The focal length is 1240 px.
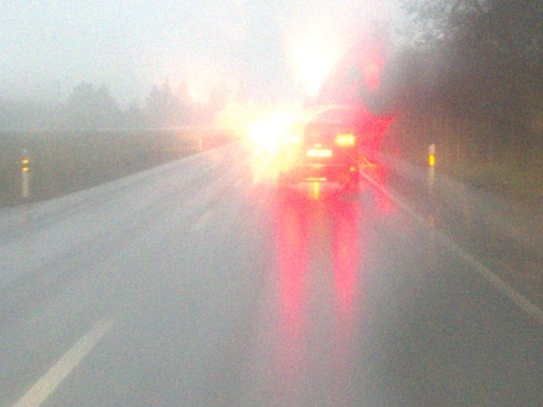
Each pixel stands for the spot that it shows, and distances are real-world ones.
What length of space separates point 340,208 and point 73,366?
58.7ft

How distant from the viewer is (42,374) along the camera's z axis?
24.3 feet

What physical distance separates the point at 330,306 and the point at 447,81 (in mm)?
35627

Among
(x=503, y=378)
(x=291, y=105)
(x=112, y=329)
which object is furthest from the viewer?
(x=291, y=105)

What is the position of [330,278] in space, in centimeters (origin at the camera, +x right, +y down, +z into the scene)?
(120, 146, 2553)

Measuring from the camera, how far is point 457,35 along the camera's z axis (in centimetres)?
3409

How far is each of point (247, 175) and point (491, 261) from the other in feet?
40.9

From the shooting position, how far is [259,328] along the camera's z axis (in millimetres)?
9367

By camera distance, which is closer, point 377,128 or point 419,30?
point 377,128

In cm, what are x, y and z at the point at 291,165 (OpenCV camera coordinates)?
(42, -75, 2553)

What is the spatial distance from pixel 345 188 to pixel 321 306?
2350 mm

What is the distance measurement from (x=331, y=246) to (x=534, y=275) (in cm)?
1290

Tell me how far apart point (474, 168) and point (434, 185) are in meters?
0.95

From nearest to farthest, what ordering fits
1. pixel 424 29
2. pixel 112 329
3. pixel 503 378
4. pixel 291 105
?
pixel 503 378
pixel 112 329
pixel 291 105
pixel 424 29

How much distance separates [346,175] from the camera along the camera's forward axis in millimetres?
25488

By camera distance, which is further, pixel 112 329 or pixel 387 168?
pixel 387 168

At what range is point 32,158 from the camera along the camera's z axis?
2727 centimetres

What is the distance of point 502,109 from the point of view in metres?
53.6

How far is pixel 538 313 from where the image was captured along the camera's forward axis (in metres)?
10.2

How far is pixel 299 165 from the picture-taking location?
25.5 metres

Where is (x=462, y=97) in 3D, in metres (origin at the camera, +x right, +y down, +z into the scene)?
(9.23, -4.86, 59.45)

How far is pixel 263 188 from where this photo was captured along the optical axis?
25442mm

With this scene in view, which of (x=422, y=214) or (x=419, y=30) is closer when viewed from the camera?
(x=422, y=214)
